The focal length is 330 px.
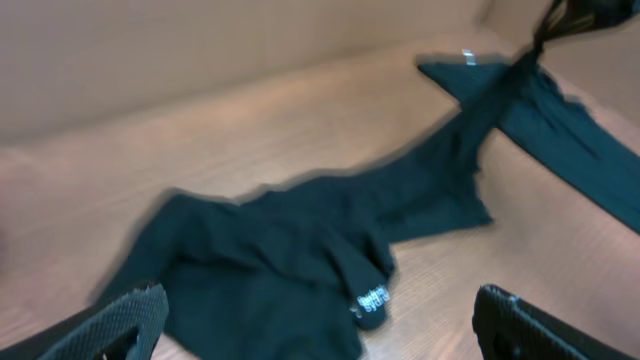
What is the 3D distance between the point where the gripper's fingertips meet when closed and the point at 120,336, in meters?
0.050

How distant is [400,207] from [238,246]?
24.9 cm

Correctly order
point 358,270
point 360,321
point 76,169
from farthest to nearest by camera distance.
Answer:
point 76,169, point 358,270, point 360,321

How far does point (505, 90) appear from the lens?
44.1 centimetres

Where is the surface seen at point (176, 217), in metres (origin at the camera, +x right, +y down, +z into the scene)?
(-0.199, 0.050, 0.445)

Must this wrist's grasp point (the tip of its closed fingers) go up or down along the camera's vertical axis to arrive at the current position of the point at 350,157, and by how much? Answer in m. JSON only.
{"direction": "up", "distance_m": 0.075}

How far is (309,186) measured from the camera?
0.507 metres

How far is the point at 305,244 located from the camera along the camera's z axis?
0.447 m

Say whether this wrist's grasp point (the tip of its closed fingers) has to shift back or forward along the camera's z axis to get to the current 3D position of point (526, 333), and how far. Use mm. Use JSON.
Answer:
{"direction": "back", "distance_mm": 24}

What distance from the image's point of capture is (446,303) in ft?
1.391

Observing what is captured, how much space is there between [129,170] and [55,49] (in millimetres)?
181

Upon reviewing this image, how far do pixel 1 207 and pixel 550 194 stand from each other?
2.758ft

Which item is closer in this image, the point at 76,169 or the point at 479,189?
the point at 76,169

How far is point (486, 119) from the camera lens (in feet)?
1.555

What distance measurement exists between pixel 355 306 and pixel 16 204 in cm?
46.6

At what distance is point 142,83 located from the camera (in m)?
0.523

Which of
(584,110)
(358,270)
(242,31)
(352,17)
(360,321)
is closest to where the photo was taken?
(360,321)

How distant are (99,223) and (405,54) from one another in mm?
723

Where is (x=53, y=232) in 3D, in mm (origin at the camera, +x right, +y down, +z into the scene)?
(-344, 66, 413)

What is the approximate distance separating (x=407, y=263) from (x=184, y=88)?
47.1 centimetres

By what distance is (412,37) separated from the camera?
0.817 m

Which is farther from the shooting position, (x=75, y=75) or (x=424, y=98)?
(x=424, y=98)

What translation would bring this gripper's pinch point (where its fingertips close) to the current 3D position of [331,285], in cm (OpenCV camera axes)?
(1.4, 9.9, 31.9)

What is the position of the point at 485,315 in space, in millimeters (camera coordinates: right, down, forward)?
(45, 37, 89)

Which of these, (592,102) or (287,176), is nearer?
(287,176)

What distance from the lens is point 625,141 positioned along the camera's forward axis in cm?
69.8

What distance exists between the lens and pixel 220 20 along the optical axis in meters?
0.518
